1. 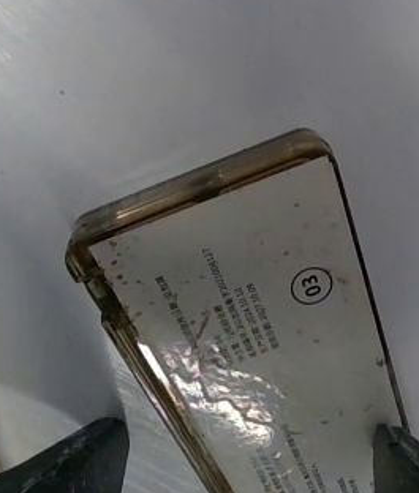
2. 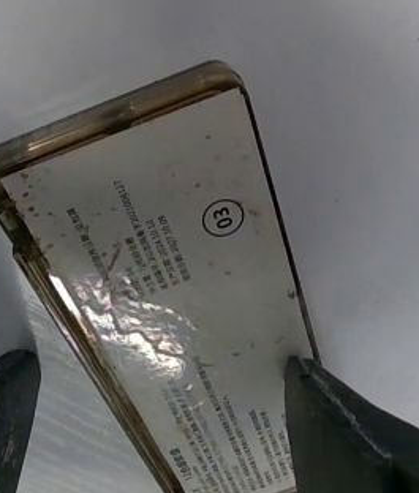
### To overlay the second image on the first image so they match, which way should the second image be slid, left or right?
right

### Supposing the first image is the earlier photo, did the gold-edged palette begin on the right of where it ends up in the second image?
yes

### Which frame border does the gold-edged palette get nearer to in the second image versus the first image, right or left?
left

